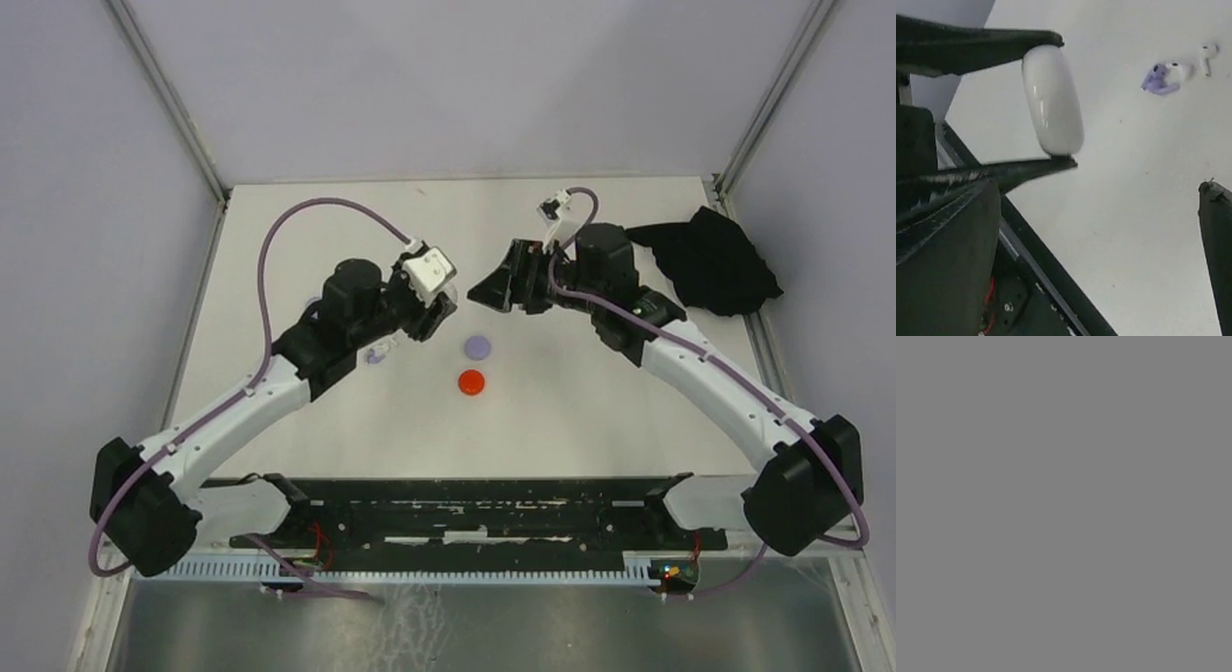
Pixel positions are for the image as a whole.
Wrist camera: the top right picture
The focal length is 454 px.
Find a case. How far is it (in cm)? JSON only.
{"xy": [1052, 102], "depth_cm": 17.6}
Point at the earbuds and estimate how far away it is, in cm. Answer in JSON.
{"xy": [1165, 76], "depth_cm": 45.3}
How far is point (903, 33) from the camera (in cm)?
17.1
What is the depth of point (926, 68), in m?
0.203
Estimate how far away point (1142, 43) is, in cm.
48.2
